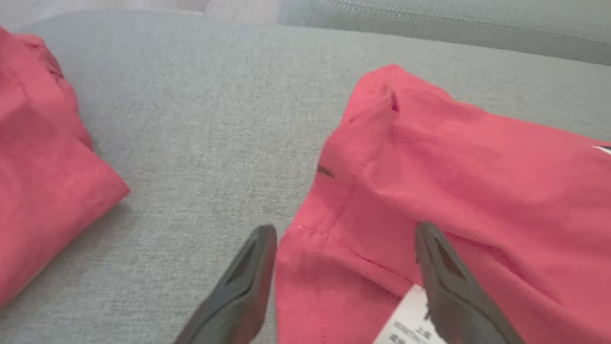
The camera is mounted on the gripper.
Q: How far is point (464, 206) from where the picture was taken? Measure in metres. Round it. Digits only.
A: 0.15
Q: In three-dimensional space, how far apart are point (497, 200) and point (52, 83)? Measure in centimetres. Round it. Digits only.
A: 21
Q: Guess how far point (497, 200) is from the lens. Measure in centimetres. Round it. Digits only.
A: 15
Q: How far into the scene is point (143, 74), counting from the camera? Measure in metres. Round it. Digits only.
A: 0.25
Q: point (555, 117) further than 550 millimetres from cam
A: No
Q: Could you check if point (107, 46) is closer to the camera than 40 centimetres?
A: Yes
